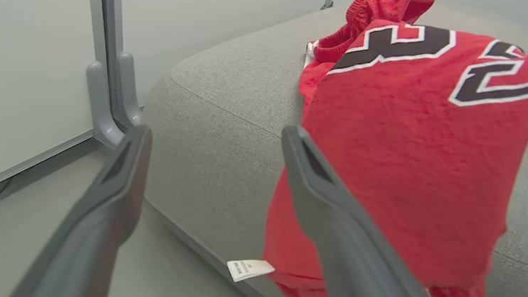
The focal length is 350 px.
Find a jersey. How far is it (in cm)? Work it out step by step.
Pixel: (424, 94)
Endpoints: (304, 110), (514, 180)
Span in the image = sqrt((514 - 304)^2 + (180 - 110)^2) = 221 px
Physical span: about 10.9 cm
Distance from the camera = focal length * physical span / span in the image = 350 * 10.9 / 221 = 17.3 cm
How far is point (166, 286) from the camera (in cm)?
58.2
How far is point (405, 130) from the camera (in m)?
0.166
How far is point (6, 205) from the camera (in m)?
0.683
